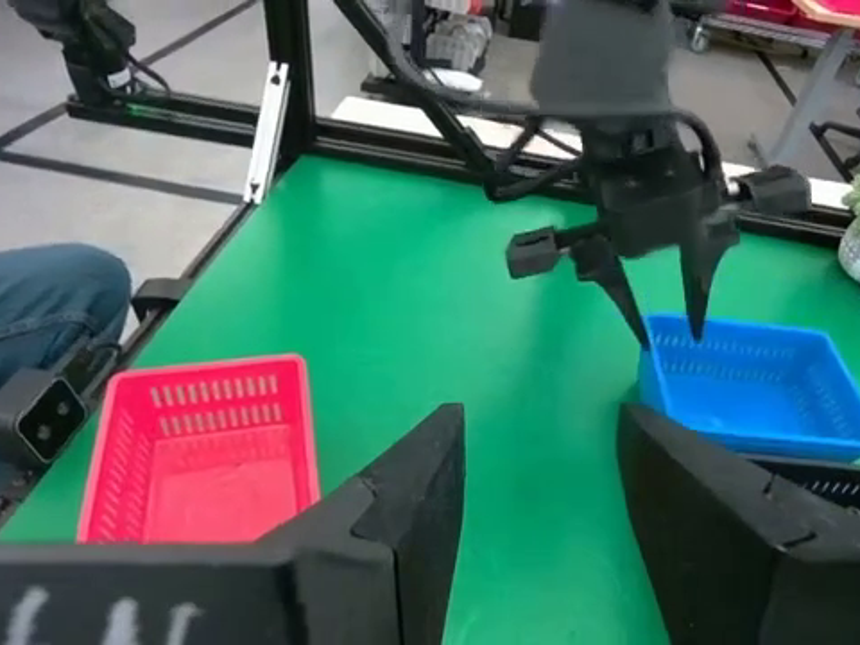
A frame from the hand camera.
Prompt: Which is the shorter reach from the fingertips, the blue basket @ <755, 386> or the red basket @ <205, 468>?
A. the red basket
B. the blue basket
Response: A

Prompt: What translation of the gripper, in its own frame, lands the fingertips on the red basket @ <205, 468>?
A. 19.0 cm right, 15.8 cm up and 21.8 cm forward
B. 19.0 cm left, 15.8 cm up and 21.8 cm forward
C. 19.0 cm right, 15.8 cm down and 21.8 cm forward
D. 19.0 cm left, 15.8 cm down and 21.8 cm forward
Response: D

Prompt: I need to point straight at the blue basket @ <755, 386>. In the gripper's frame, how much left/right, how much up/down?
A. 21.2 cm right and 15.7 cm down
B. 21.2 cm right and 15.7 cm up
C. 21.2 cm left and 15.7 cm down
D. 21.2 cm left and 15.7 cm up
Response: A

